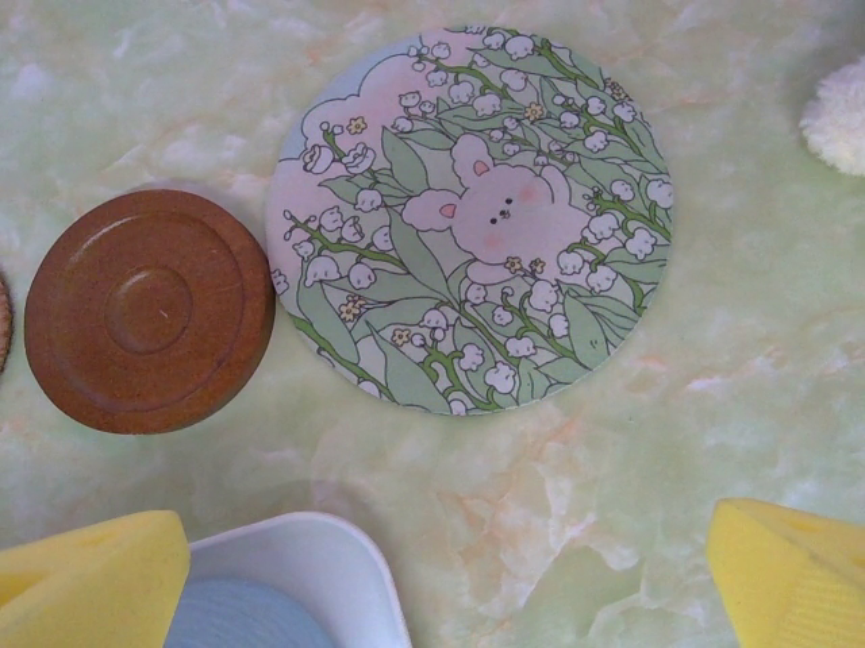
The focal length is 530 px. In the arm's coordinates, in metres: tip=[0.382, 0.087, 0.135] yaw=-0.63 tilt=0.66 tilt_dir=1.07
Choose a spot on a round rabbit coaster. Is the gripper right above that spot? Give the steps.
Round rabbit coaster: at (473, 223)
Where the gripper would land: (475, 481)
Error right in the picture: about 0.003 m
Error up in the picture: about 0.109 m
Picture right, in the arm's axes = (cos(yaw), sin(yaw)) = (cos(-0.63), sin(-0.63)) = (0.808, -0.589)
Picture up, in the arm's axes = (-sin(yaw), cos(yaw)) = (0.589, 0.808)
Move = error right * picture right + error up * picture up = 0.003 * (0.808, -0.589) + 0.109 * (0.589, 0.808) = (0.067, 0.086) m
New position = tip + move = (0.382, 0.087) + (0.067, 0.086) = (0.449, 0.173) m
Distance to move = sqrt(0.067^2 + 0.086^2) = 0.109 m
Lined up (within 0.02 m)? 0.109 >= 0.02, so no
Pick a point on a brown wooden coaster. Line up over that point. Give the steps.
Brown wooden coaster: at (150, 311)
Where the gripper would land: (475, 481)
Error right in the picture: about -0.139 m
Error up in the picture: about 0.074 m
Picture right, in the arm's axes = (cos(yaw), sin(yaw)) = (cos(-0.63), sin(-0.63)) = (0.808, -0.589)
Picture up, in the arm's axes = (-sin(yaw), cos(yaw)) = (0.589, 0.808)
Move = error right * picture right + error up * picture up = -0.139 * (0.808, -0.589) + 0.074 * (0.589, 0.808) = (-0.069, 0.142) m
New position = tip + move = (0.382, 0.087) + (-0.069, 0.142) = (0.313, 0.229) m
Distance to move = sqrt((-0.069)^2 + 0.142^2) = 0.158 m
Lined up before the move (within 0.02 m)? 0.158 >= 0.02, so no
